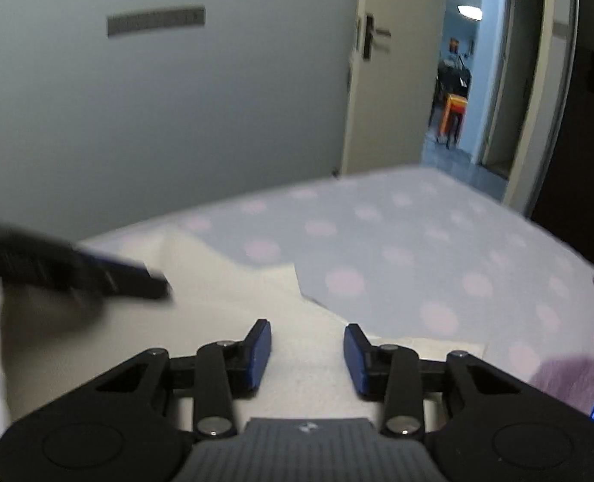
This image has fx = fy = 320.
From the lens, the surface at [513, 105] is about 218 centimetres away.
The surface at [125, 186] sits 117 centimetres from the camera.
The surface at [369, 48] sits 128 centimetres from the camera.
